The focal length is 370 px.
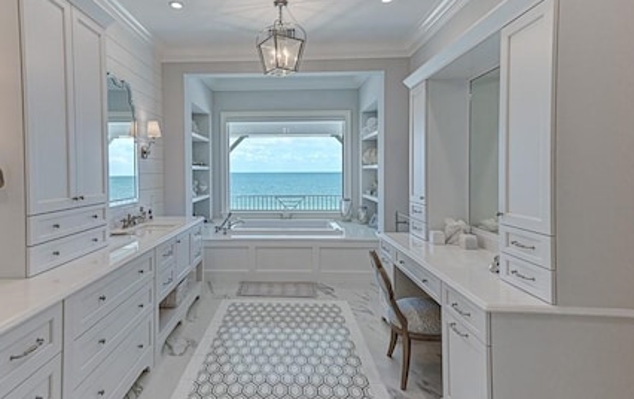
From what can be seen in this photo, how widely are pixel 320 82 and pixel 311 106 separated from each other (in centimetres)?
45

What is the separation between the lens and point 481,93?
3008mm

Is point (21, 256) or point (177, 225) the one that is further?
point (177, 225)

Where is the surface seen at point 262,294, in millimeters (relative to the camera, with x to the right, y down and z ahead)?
(-634, 1034, 4137)

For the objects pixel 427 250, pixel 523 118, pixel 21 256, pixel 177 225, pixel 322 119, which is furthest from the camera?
pixel 322 119

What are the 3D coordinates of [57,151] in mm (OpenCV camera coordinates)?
(-1372, -255, 1785)

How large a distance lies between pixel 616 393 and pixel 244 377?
1.93 meters

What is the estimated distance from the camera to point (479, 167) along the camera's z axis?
10.1ft

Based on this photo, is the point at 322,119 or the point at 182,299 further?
the point at 322,119

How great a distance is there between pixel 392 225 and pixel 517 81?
2.77 metres

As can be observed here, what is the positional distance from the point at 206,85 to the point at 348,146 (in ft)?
7.88

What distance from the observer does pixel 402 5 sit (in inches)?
131

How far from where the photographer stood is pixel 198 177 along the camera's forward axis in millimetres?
5416

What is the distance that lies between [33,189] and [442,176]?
2.83 m

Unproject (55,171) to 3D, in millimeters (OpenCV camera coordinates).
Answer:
(-1373, -144, 1781)

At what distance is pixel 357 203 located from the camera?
6.03 metres

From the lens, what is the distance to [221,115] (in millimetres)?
5710

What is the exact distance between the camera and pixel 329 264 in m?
4.54

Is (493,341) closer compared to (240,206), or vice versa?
(493,341)

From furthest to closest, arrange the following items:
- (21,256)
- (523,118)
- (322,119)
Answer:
(322,119) > (523,118) > (21,256)

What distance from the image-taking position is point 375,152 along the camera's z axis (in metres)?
5.43

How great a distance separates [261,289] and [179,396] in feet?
6.58

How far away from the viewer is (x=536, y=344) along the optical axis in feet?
5.85
